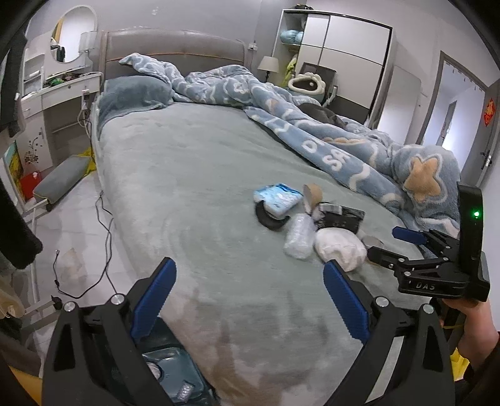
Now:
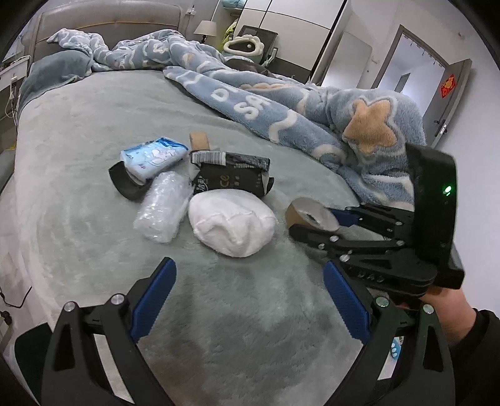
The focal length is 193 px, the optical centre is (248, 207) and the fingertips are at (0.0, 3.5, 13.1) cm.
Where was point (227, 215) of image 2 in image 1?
[342, 245]
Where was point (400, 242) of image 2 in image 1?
[445, 258]
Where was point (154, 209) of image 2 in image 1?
[299, 237]
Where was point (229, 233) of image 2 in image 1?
[342, 255]
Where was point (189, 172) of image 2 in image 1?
[313, 214]
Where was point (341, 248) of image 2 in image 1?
[406, 266]
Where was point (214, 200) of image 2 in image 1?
[335, 235]
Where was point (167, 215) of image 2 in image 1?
[308, 242]
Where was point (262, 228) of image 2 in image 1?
[358, 255]
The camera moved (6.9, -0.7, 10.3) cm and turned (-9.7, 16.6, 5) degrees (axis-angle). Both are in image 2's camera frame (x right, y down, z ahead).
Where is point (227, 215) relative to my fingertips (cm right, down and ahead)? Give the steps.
Same point in image 1: (342, 245)
Lens distortion: too large to triangulate
Depth by eye ≈ 14.3 cm
Right of the camera = (x - centre x) × depth / focal length = (227 - 248) × 14.3 / 193 = -1.6 cm
Down from the camera = (y - centre y) × depth / focal length = (215 - 207) × 14.3 / 193 = 0.6 cm
Offset = (right, down, depth) - fingertips = (-1.6, 0.6, 14.3) - (0.0, 3.5, 13.1) = (-1.6, -2.9, 1.2) cm
Would closing now pinch that exact spot? no
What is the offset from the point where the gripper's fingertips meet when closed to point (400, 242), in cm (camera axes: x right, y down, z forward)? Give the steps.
Same point in image 1: (445, 258)
Lens distortion: too large to triangulate
Depth by eye ≈ 11.9 cm
Right of the camera ≈ 12.4 cm
Down from the camera ≈ 2.9 cm
Offset = (right, down, depth) - fingertips = (12.4, 2.9, 11.9) - (0.0, 3.5, 13.1) = (12.4, -0.6, -1.2) cm
Would closing now pinch that exact spot? no
